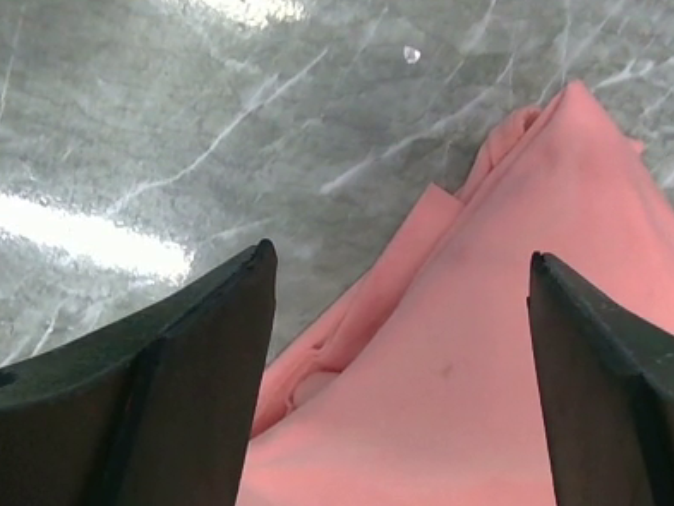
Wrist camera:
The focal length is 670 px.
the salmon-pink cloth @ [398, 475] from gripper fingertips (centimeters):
14.9
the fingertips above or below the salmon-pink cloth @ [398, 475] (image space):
above
